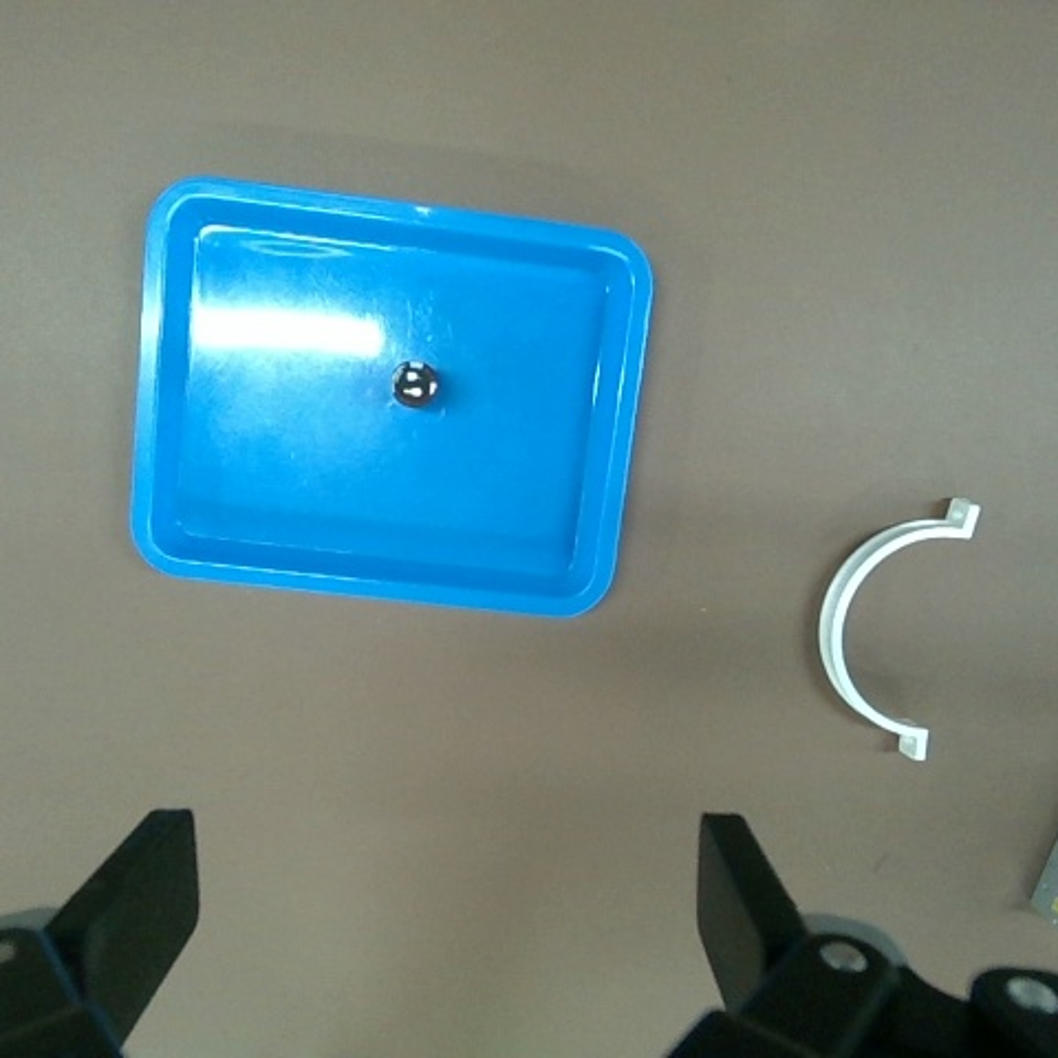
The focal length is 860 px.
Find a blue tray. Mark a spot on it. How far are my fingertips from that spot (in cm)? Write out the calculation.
Where the fingertips would meet: at (447, 861), depth ≈ 16.4 cm
Blue tray: at (384, 591), depth ≈ 59.7 cm
Forward = object depth - fingertip depth = 59.7 - 16.4 = 43.3 cm
Right of the fingertips ≈ -7.1 cm
Down from the fingertips ≈ -2.5 cm
Total distance = √(forward² + right² + down²) = √(43.3² + (-7.1)² + (-2.5)²) = 43.9 cm
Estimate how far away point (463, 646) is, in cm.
63.2
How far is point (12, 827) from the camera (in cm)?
63.3
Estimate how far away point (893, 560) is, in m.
0.640
